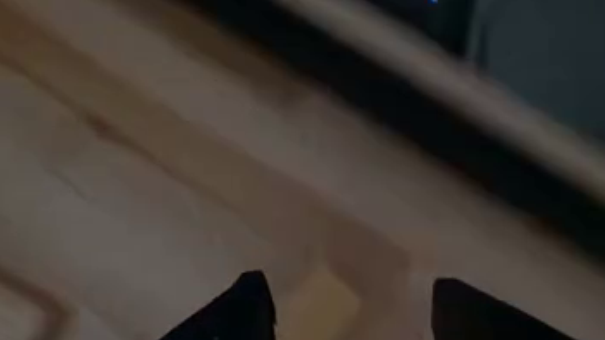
Q: Sweeping a sheet leftward across the whole view, which ends up covered first: the pale wooden bar at x=321, y=325 or the dark frame rail at x=473, y=147?
A: The dark frame rail.
Q: Scanning the camera image from right to left, does the dark frame rail at x=473, y=147 show up later than the gripper?
A: No.
Q: Which has less clearance from the photo's top edge, the pale wooden bar at x=321, y=325 or the dark frame rail at x=473, y=147?
A: The dark frame rail.
